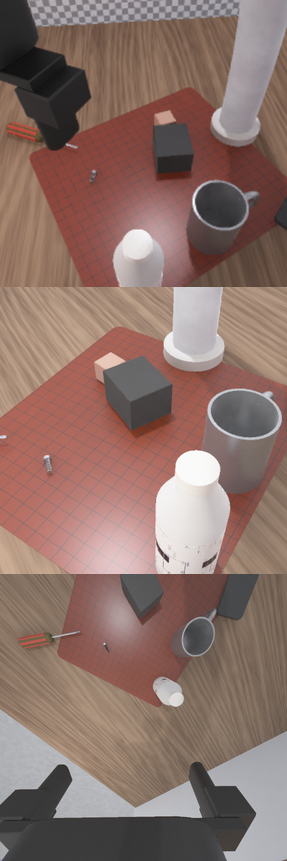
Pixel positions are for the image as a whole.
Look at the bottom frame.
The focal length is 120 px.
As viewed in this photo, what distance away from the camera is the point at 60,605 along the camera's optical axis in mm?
289

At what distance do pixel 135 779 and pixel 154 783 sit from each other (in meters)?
0.10

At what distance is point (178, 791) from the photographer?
57.8 cm

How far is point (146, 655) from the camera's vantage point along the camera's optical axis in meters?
0.35

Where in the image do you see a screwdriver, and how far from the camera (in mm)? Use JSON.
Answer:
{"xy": [39, 639], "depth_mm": 294}

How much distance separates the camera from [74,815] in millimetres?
2067

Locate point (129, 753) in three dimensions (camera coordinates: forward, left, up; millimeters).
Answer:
(491, 54, -144)

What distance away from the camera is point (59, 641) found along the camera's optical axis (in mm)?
318

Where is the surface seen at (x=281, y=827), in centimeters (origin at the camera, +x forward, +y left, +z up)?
(34.0, -38.0, -30.5)

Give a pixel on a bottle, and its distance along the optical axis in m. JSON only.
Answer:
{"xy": [168, 691], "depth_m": 0.268}

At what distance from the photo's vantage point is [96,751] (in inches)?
18.69

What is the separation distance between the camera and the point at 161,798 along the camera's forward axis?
605mm

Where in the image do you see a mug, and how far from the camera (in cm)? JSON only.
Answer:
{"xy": [194, 636], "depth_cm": 33.2}

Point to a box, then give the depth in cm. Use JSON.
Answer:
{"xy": [142, 591], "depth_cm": 25.1}

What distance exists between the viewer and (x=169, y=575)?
0.28 m

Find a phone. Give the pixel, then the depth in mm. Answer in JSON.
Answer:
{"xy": [236, 595], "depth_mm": 298}

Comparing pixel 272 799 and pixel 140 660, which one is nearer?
pixel 140 660

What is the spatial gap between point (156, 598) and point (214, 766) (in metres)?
0.63

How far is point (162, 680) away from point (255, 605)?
30.6cm

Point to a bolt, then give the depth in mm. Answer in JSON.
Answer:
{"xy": [105, 646], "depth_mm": 324}

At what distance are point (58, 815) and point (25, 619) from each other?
109.46 inches

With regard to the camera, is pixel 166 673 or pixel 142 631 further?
pixel 166 673

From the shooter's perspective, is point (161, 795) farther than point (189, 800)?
Yes
